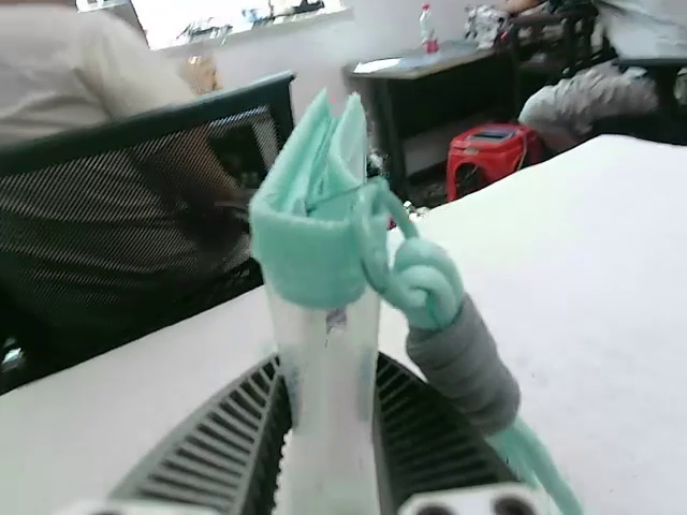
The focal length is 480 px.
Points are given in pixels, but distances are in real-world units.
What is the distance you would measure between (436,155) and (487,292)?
214.7cm

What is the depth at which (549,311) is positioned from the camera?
1.227 feet

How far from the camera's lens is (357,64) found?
2.420 metres

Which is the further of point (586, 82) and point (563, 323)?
point (586, 82)

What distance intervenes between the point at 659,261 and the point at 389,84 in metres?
1.979

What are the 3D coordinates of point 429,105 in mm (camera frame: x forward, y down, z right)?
(2314, -731, 404)

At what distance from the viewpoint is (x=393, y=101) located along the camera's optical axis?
7.347 feet

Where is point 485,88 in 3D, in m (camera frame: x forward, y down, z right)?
(2.391, -0.838, 0.691)

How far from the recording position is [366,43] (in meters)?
2.412

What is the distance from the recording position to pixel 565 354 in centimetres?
33.2

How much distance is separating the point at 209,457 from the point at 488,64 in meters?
2.569

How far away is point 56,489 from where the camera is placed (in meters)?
0.325

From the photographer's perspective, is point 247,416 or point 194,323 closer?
point 247,416

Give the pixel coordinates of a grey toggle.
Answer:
[462, 359]

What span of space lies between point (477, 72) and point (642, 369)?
229.7cm

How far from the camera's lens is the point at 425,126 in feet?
7.696

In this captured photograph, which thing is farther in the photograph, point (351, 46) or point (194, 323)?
point (351, 46)

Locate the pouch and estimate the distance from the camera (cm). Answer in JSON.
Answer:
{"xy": [321, 323], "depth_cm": 9.5}

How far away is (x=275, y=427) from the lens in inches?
3.85
